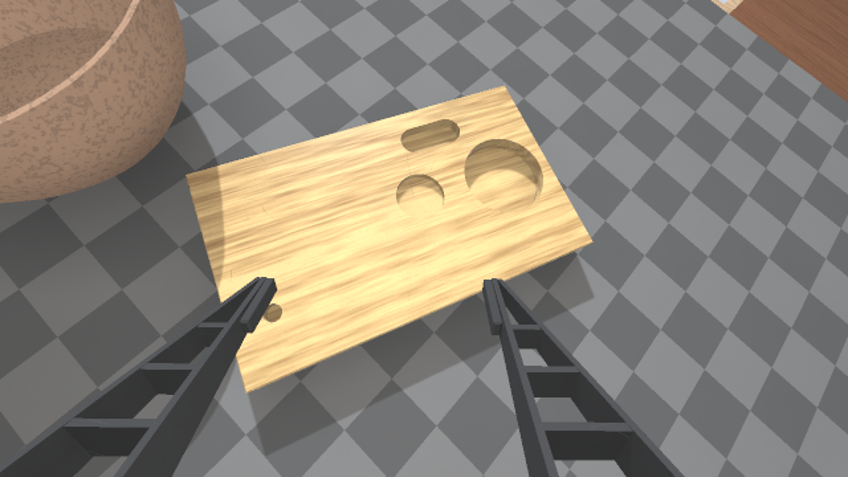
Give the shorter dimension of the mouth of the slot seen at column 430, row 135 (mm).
about 13mm

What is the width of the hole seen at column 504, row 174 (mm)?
about 39mm

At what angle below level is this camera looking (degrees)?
about 71 deg

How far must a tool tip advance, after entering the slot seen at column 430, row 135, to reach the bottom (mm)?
about 6mm

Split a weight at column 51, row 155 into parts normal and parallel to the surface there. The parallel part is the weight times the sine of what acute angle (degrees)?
about 84 deg

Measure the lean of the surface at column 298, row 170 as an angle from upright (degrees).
about 90 deg

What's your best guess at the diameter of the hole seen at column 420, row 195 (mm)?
about 22mm

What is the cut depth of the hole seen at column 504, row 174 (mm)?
about 8mm

